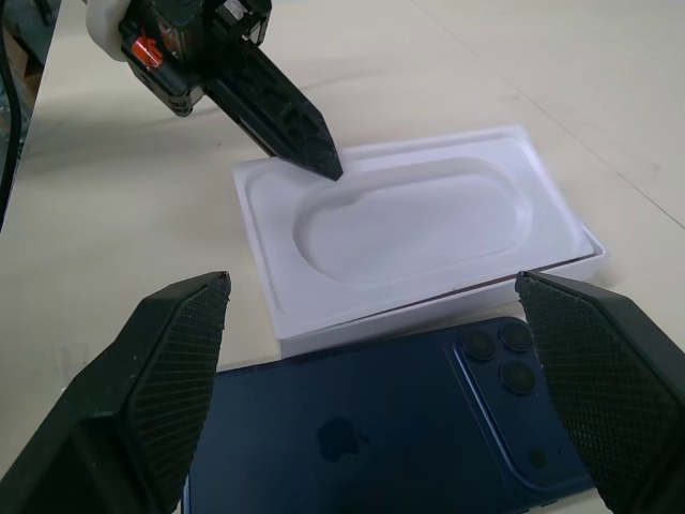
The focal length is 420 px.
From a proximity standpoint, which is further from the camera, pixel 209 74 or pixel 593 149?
pixel 593 149

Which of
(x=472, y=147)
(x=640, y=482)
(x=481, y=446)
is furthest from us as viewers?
(x=472, y=147)

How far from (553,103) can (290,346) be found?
301mm

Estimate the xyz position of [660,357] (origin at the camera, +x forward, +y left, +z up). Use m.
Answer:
(0.062, -0.049, -0.015)

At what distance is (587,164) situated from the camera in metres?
0.279

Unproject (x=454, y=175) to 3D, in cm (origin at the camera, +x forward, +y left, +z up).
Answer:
(23.4, -6.5, 4.5)

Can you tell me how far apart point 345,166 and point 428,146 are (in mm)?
51

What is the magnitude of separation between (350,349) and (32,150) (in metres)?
0.269

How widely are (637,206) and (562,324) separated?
0.219 meters

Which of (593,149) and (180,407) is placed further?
(593,149)

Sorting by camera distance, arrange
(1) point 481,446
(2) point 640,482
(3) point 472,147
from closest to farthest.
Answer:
1. (2) point 640,482
2. (1) point 481,446
3. (3) point 472,147

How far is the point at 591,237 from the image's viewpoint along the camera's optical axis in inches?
8.33

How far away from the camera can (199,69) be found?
180 millimetres

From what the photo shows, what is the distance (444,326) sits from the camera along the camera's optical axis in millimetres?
198

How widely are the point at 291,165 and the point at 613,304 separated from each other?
16.6 centimetres

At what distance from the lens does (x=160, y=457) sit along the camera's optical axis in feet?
0.209

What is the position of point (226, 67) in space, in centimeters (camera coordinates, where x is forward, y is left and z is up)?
(18.5, 4.9, 8.3)

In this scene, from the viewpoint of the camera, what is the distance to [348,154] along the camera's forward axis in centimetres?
22.1

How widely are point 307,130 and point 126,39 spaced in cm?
8.3

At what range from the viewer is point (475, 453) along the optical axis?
0.155 metres

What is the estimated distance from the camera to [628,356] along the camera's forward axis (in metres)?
0.065

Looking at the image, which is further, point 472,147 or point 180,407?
point 472,147

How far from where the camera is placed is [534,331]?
0.308 feet
